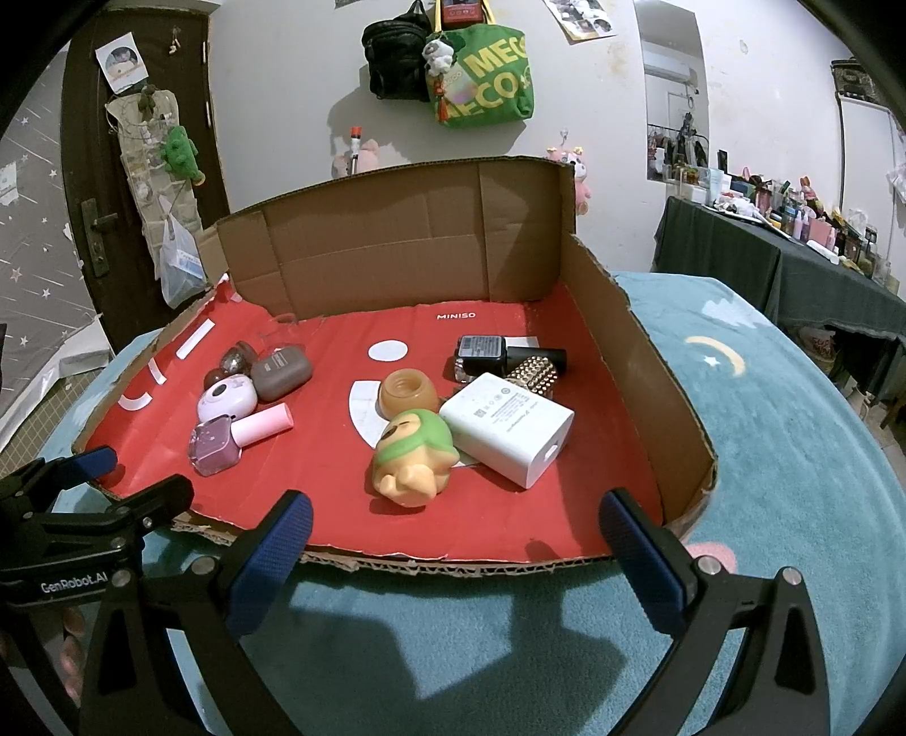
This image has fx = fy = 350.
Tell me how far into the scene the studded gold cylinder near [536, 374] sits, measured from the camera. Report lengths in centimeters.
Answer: Around 20.3cm.
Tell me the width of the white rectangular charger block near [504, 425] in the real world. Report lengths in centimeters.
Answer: I'd estimate 6.2cm.
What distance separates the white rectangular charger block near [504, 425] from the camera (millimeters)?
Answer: 167mm or so.
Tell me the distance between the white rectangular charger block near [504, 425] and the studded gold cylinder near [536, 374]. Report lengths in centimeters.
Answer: Straight line: 5.1cm.
